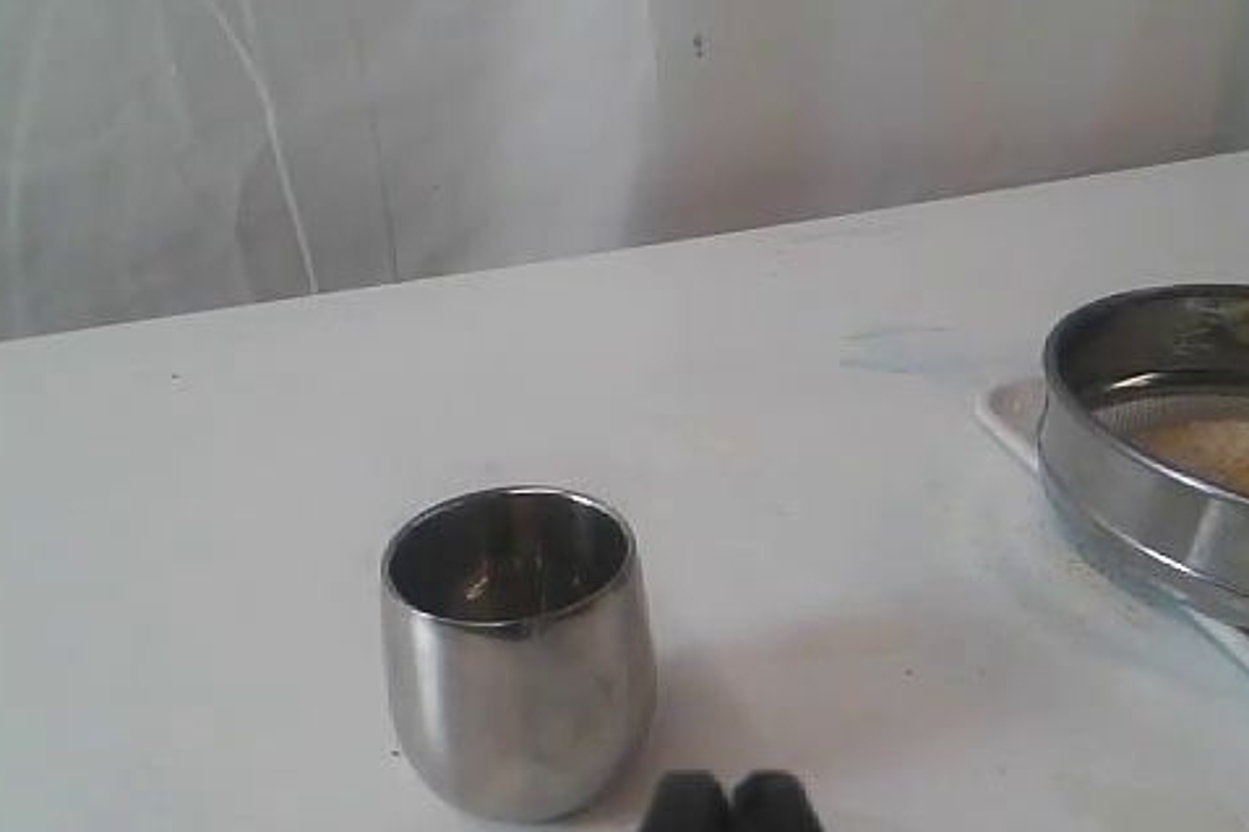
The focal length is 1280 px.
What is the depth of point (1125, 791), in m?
0.36
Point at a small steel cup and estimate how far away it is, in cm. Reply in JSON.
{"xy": [520, 661], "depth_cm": 31.5}
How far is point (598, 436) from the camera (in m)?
0.55
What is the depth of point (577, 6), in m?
0.73
